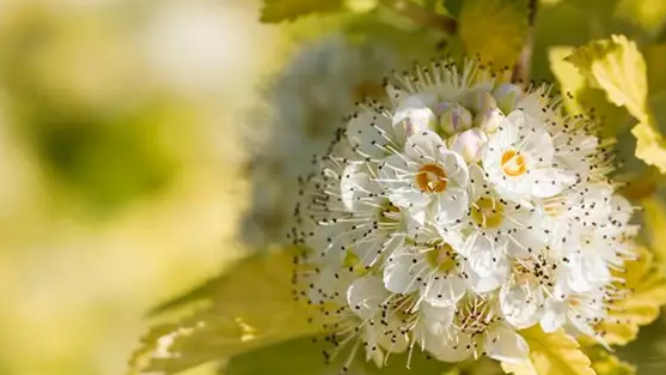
In this image, is the dense blossom ball near (459, 222) narrower than 7 cm? Answer yes or no. -> yes
Estimate how far from the lens the lobed leaf near (222, 320) is. Tell me briefly. -> The lobed leaf near (222, 320) sits about 24.4 cm away.
